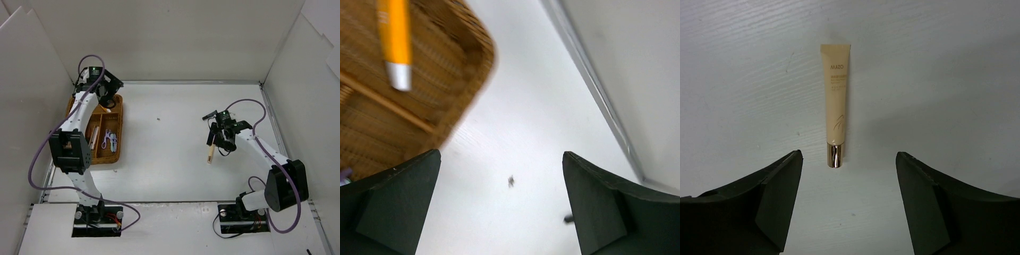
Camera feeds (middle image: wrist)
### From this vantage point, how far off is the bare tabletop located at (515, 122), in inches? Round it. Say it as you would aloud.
fifteen inches

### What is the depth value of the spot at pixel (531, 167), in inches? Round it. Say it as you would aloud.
seventeen inches

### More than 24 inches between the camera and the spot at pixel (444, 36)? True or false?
false

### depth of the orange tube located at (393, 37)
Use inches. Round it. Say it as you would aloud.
eight inches

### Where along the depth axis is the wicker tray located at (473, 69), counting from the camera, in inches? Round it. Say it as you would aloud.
ten inches

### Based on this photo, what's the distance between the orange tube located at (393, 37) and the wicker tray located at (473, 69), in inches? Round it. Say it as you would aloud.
three inches

